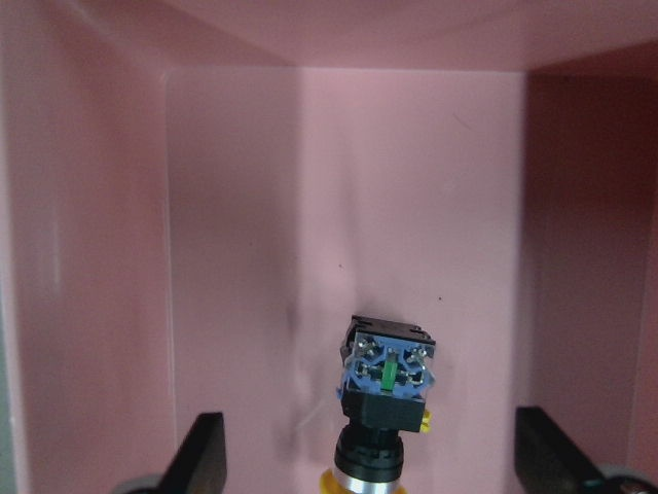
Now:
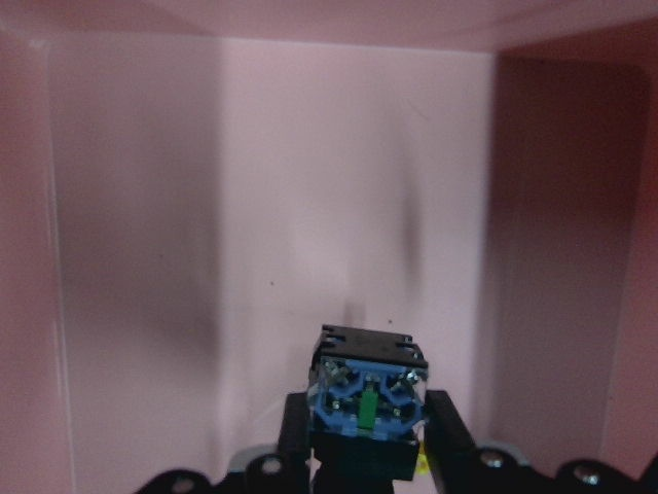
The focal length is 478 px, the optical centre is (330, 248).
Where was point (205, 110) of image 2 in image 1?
[286, 125]
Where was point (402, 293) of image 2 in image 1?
[449, 276]
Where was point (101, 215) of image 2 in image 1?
[203, 211]
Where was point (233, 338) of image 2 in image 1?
[307, 313]
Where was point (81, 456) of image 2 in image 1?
[182, 412]
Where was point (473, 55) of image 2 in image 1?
[507, 74]
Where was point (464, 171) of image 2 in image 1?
[501, 171]
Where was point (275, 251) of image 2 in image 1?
[342, 240]
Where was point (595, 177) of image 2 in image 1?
[618, 175]
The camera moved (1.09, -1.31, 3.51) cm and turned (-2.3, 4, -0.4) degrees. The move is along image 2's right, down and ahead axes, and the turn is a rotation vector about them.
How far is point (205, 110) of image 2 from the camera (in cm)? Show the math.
Match in image 1: (286, 125)
Lens distortion: small
With the camera's turn undone = (286, 125) rotated by (2.3, -4, 0.4) degrees = (252, 103)
Disparity in x = 252 - 205 = 47 px
Pixels from centre = 252 - 330 = -78 px
Depth = (focal length × move right - pixels from centre × move ahead) / disparity = (478 × 1.09 - (-78) × 3.51) / 47 = (521.02 - (-273.78)) / 47 = 794.8 / 47 = 16.9 cm
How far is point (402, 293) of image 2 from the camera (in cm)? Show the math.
Match in image 1: (449, 276)
Lens distortion: small
With the camera's turn undone = (449, 276) rotated by (2.3, -4, 0.4) degrees = (414, 257)
Disparity in y = 257 - 293 = -36 px
Pixels from centre = 257 - 248 = 9 px
Depth = (focal length × move down - pixels from centre × move ahead) / disparity = (478 × (-1.31) - 9 × 3.51) / (-36) = (-626.18 - 31.59) / (-36) = -657.77 / (-36) = 18.3 cm
